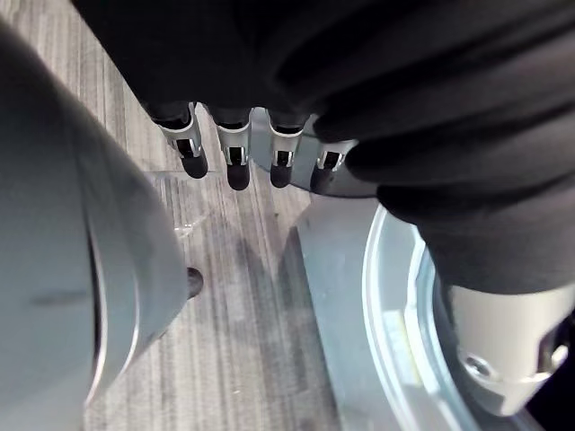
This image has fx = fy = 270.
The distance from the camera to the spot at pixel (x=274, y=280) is 0.59 m.
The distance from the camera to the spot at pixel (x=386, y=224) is 0.42 m.
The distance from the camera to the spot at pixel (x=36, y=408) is 0.11 m.
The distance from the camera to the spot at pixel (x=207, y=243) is 0.58 m.
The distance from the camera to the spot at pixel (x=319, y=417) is 0.52 m.
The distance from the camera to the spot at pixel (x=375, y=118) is 0.06 m.
